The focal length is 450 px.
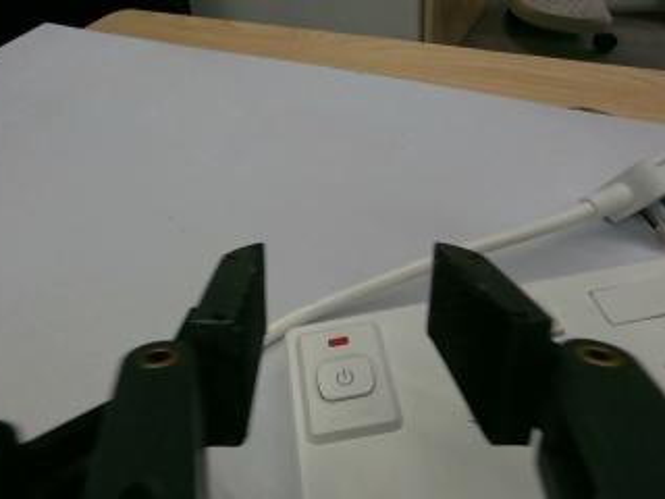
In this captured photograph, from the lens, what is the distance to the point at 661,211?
0.207 meters

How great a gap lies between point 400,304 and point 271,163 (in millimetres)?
125

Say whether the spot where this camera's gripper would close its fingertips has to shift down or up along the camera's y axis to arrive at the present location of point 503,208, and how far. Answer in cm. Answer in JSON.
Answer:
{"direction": "up", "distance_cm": 2.6}

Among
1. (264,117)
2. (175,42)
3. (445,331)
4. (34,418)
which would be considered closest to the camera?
(445,331)

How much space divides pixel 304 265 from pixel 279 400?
0.217 ft

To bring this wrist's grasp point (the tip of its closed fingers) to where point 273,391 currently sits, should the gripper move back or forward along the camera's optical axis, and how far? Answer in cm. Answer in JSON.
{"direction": "forward", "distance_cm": 5.9}

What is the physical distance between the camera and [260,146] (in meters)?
0.281

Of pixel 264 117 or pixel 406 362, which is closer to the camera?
pixel 406 362

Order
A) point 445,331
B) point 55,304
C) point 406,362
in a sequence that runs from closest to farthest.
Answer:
point 445,331 < point 406,362 < point 55,304

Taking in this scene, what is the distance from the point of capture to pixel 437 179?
0.792 ft

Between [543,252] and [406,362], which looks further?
[543,252]

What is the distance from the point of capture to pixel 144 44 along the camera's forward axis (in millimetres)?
414

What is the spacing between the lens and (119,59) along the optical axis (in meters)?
0.400

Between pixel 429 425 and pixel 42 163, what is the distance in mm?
305

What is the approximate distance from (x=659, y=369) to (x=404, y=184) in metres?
0.139

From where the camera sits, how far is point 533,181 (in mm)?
232

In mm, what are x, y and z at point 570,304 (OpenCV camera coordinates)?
(79, 18, 155)

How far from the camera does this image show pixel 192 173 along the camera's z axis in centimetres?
27.1

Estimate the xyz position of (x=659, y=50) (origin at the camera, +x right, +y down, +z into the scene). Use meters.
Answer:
(1.013, -0.616, 1.446)

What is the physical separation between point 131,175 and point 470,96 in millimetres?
220

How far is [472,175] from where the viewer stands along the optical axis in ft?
0.789

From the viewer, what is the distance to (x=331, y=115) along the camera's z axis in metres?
0.295

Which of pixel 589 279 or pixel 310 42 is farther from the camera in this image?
pixel 310 42

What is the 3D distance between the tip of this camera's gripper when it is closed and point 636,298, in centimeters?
10.6

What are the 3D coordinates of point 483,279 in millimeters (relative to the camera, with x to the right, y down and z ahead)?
(27, 6, 84)

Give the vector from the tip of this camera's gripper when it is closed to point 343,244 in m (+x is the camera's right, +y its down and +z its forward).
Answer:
(0.002, -0.009, 0.106)

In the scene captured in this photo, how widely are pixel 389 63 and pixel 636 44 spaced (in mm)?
1533
